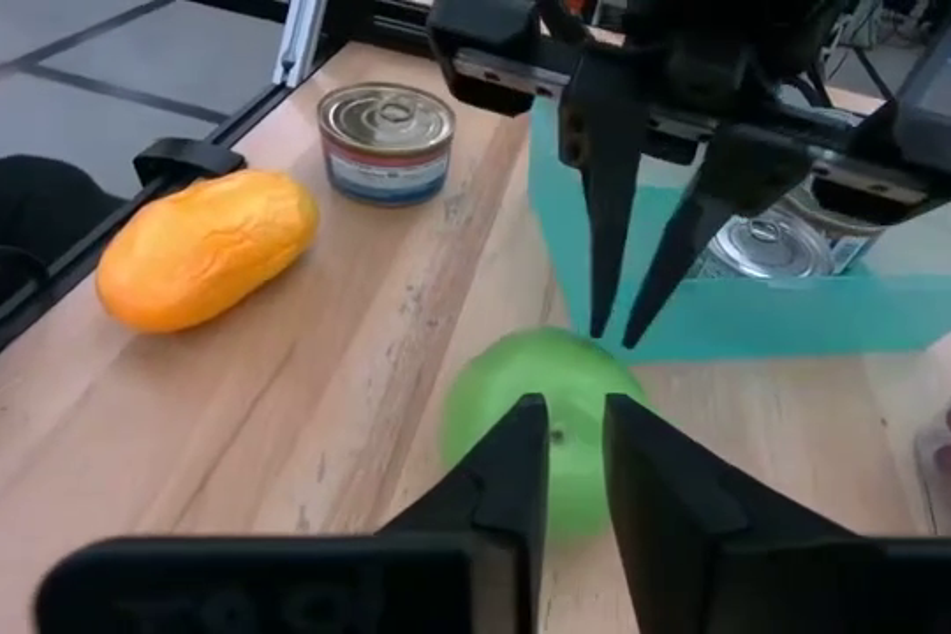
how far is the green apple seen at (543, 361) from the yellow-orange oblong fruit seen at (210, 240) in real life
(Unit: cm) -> 16.1cm
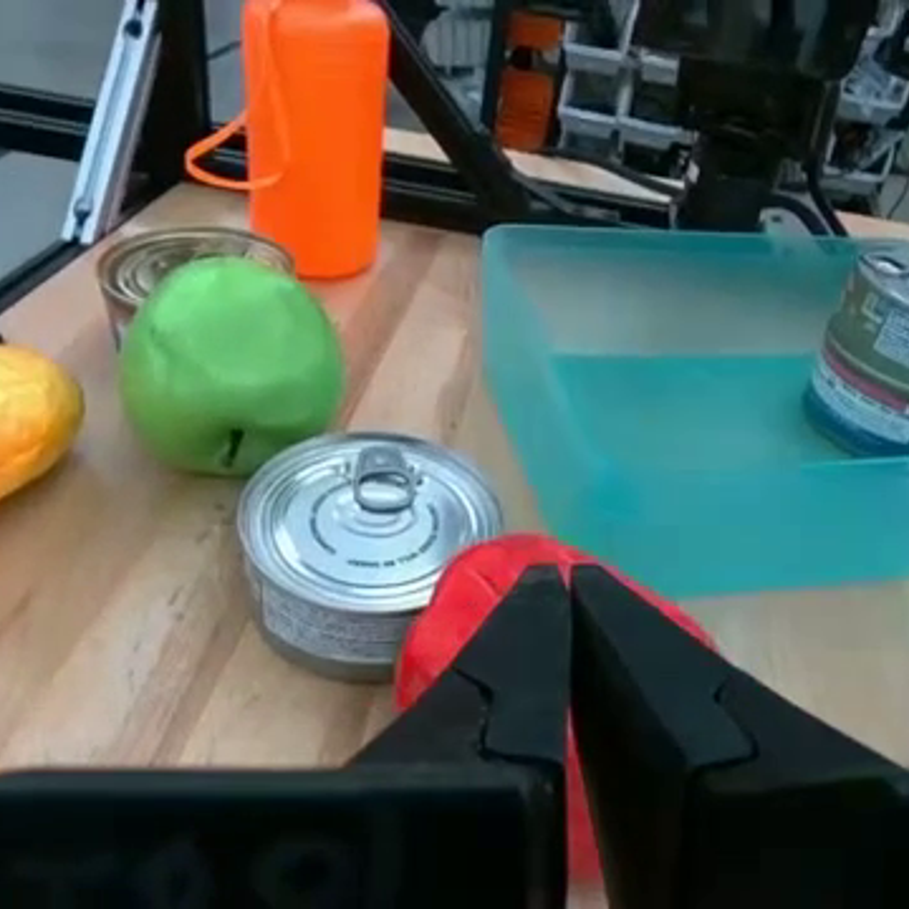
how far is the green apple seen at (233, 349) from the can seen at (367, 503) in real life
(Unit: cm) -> 6.9cm
